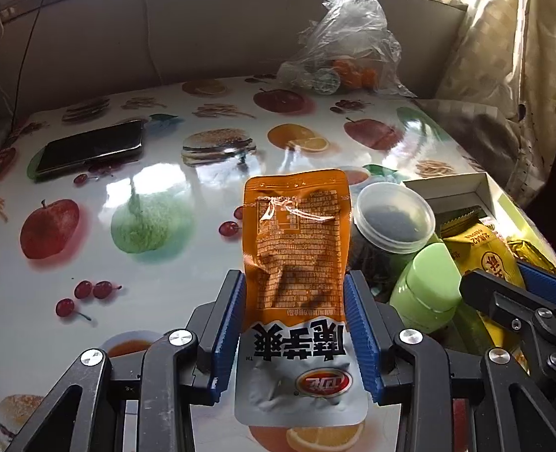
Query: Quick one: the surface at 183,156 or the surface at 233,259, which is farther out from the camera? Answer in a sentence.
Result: Between the surface at 233,259 and the surface at 183,156, the greater distance from the camera belongs to the surface at 183,156.
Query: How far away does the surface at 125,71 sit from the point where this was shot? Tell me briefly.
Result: The scene depth at the surface at 125,71 is 18.1 inches.
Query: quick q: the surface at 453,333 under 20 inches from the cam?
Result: Yep.
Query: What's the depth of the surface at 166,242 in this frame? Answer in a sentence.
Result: Seen from the camera, the surface at 166,242 lies at a depth of 10.6 inches.
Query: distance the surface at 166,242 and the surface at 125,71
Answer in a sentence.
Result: A straight line from the surface at 166,242 to the surface at 125,71 would be 15.6 inches long.
